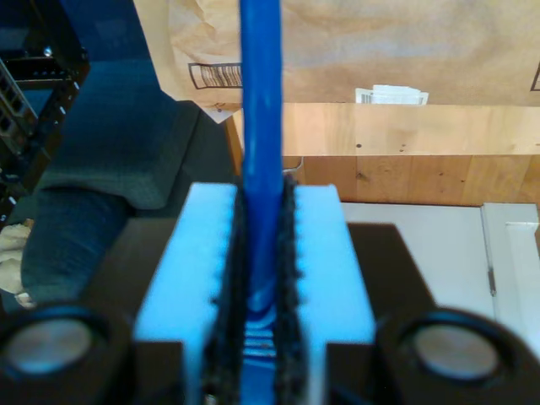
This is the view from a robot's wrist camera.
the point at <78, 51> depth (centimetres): 62.5
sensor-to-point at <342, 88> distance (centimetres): 55.7
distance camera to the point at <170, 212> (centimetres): 130.8
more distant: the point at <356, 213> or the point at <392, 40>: point at <356, 213>
